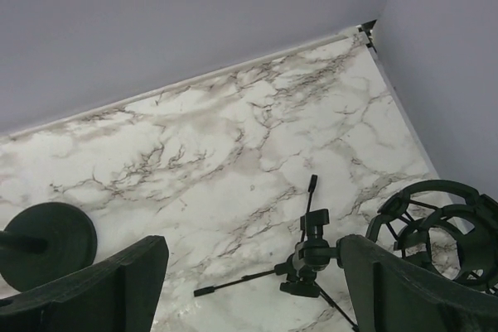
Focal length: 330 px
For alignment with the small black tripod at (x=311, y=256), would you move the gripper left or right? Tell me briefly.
It's right for the small black tripod at (x=311, y=256).
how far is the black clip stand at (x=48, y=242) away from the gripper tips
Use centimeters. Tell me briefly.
About 33.0 centimeters from the black clip stand at (x=48, y=242).
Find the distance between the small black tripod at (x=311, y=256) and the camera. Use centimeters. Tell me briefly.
Approximately 19.8 centimeters.
